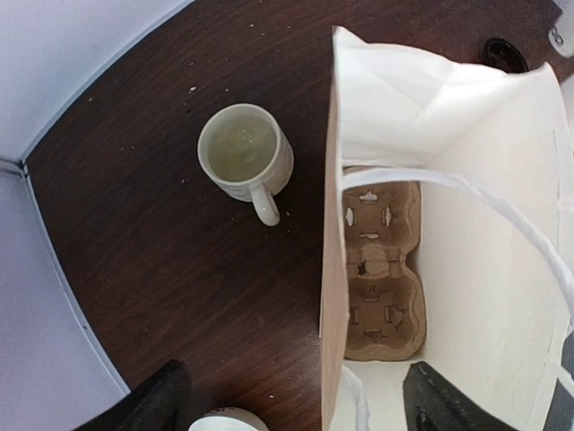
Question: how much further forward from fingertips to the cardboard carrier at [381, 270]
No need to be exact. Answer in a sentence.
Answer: Measured along the approach axis, the fingertips are short of the cardboard carrier at [381, 270] by 21 cm.

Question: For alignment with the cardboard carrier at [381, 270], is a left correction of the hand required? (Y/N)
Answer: N

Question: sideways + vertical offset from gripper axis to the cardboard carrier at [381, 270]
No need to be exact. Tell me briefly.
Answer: Move the gripper 9 cm right and 9 cm down.

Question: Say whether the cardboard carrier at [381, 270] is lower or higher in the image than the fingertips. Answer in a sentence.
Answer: In the image, the cardboard carrier at [381, 270] appears higher than the fingertips.

